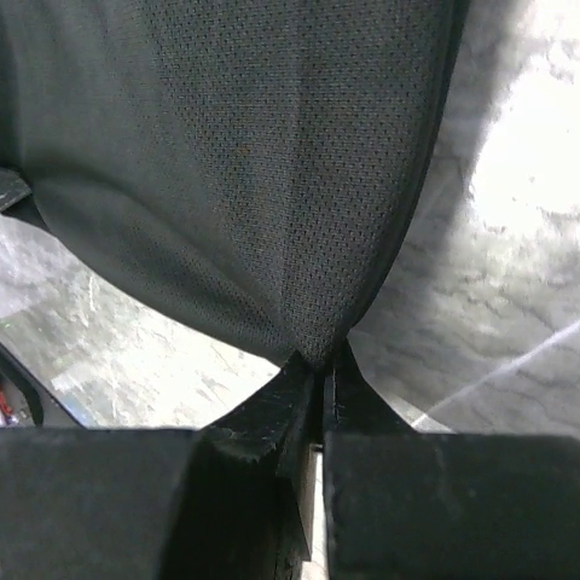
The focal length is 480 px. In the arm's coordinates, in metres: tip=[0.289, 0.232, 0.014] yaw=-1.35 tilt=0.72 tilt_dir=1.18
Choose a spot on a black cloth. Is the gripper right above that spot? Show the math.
Black cloth: at (227, 154)
Spot straight below the gripper: (333, 340)
Gap right in the image ≈ -0.025 m
Gap up in the image ≈ 0.058 m
Image right, in the arm's axes = (cos(yaw), sin(yaw)) = (cos(-1.35), sin(-1.35)) = (0.219, -0.976)
Image up, in the arm's axes = (-sin(yaw), cos(yaw)) = (0.976, 0.219)
Move = gap right * image right + gap up * image up = -0.025 * (0.219, -0.976) + 0.058 * (0.976, 0.219) = (0.051, 0.037) m
Goal = tip + move = (0.289, 0.232) + (0.051, 0.037) = (0.340, 0.269) m
Length of the move = sqrt(0.051^2 + 0.037^2) = 0.063 m
Lined up (within 0.02 m)? 0.063 >= 0.02, so no
